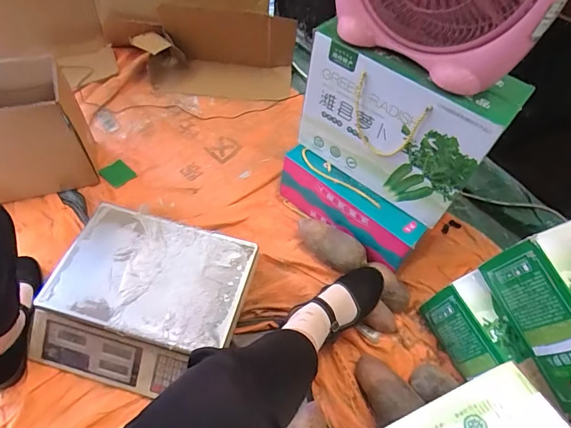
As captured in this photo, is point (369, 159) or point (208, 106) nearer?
point (369, 159)

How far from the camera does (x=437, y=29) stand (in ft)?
2.07

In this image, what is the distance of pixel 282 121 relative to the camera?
3.621ft

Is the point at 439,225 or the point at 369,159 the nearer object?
the point at 369,159

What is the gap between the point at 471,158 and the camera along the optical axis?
63.0 centimetres

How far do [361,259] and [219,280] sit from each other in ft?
0.98

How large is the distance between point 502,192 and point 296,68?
73.4 centimetres

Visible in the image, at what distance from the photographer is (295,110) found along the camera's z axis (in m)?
1.14

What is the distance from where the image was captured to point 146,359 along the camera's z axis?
2.179 feet

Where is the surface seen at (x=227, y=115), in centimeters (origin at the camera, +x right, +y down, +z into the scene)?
(-17.3, -29.5, 116.0)

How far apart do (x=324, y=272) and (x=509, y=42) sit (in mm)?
530

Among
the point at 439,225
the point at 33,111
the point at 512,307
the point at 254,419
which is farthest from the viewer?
the point at 439,225

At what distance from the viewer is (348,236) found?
846mm

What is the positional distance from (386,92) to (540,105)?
1.765 feet

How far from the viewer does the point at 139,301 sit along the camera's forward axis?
682mm

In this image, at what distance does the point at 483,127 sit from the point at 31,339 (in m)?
0.84

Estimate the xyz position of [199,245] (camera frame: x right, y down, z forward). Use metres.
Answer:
(-0.168, 0.061, 0.755)

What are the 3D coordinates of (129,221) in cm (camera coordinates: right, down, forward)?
(-31.2, 1.5, 77.5)

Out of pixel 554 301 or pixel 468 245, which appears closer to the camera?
pixel 554 301

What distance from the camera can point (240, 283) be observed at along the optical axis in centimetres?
71.4

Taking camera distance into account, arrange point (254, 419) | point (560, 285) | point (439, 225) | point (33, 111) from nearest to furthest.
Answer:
point (254, 419)
point (560, 285)
point (33, 111)
point (439, 225)

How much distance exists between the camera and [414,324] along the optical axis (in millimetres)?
805

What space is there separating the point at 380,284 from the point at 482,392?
0.28 meters
